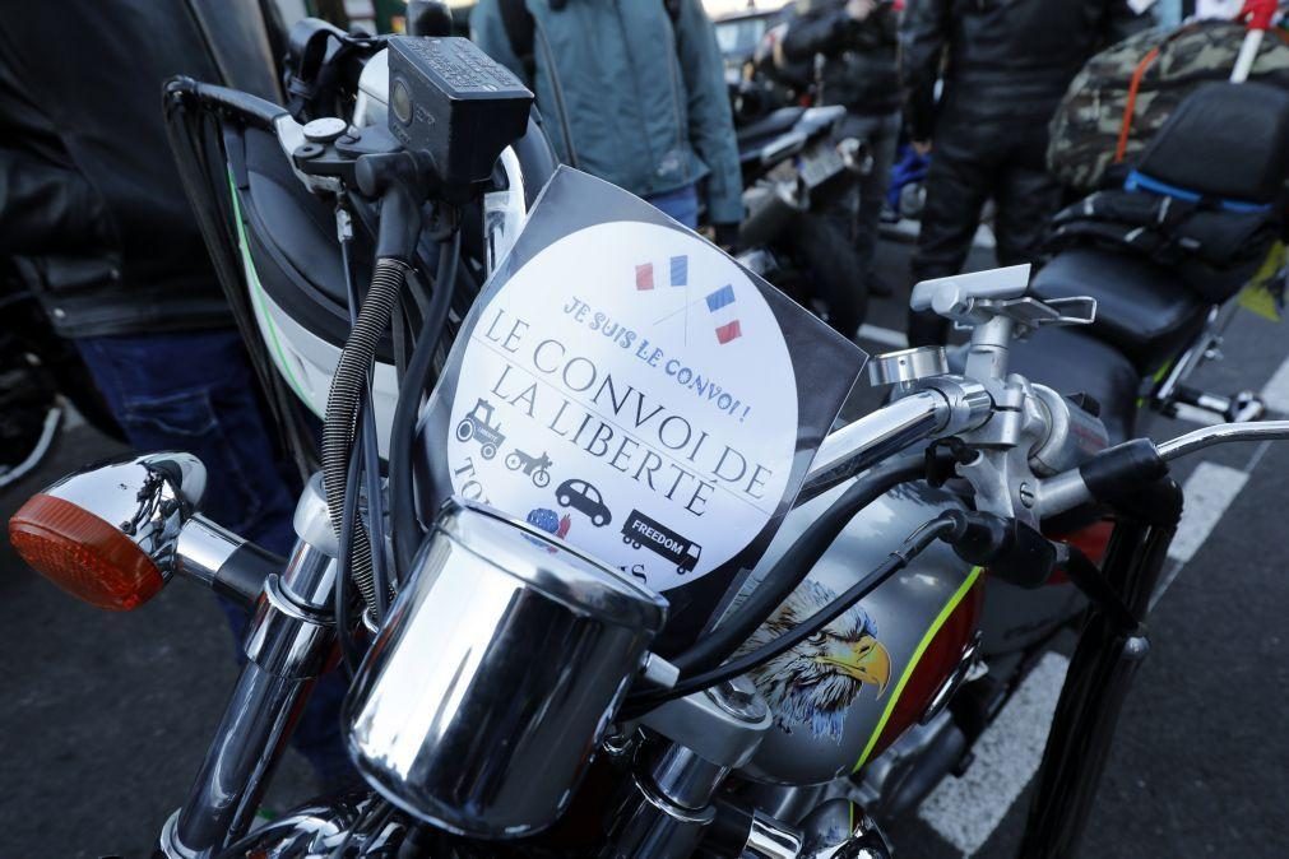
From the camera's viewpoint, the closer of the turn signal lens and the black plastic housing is the black plastic housing.
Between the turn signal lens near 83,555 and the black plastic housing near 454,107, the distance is 12.1 in.
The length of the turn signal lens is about 3.4 in.
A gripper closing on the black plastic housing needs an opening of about 2.9 in.
